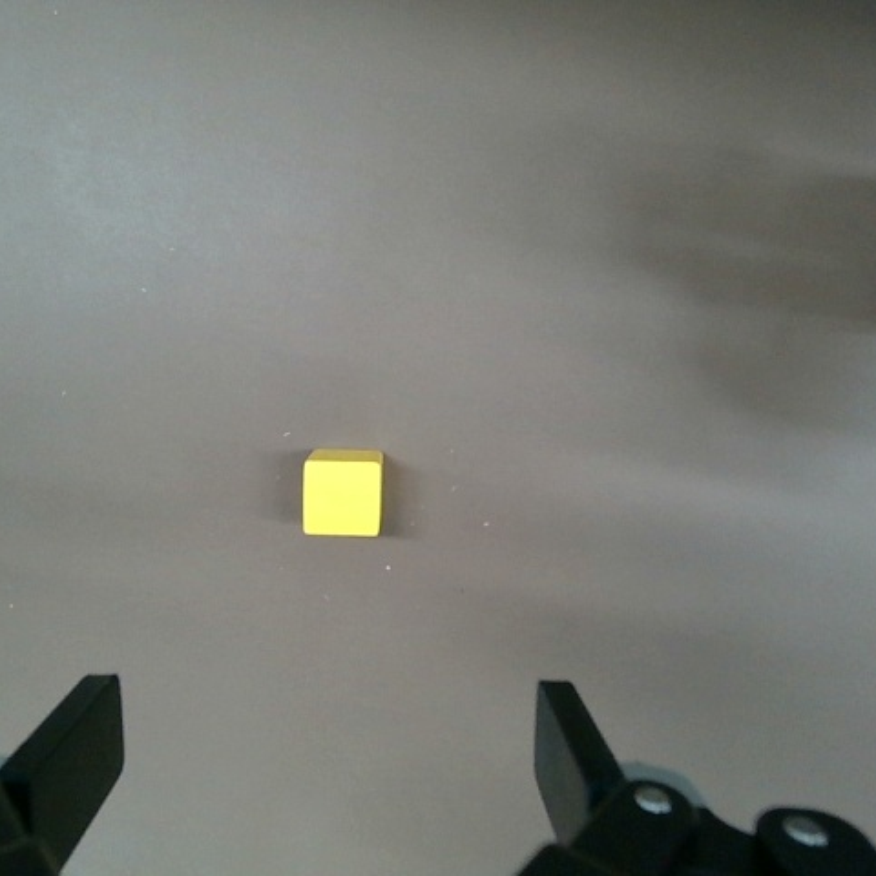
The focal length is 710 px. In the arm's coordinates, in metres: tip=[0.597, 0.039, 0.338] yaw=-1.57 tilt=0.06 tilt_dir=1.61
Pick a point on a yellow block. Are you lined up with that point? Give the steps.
Yellow block: pixel (344, 479)
Where the gripper would land: (392, 467)
Offset right in the image ≈ -0.029 m
Offset up in the image ≈ 0.001 m
Image right, in the arm's axes = (cos(yaw), sin(yaw)) = (cos(-1.57), sin(-1.57)) = (0.001, -1.000)
Image up, in the arm's axes = (-sin(yaw), cos(yaw)) = (1.000, 0.001)
Move = offset right * image right + offset up * image up = -0.029 * (0.001, -1.000) + 0.001 * (1.000, 0.001) = (0.001, 0.029) m
Goal = tip + move = (0.597, 0.039) + (0.001, 0.029) = (0.598, 0.068) m
Length of the move = sqrt(0.001^2 + 0.029^2) = 0.029 m
Lined up (within 0.02 m)? 0.029 >= 0.02, so no
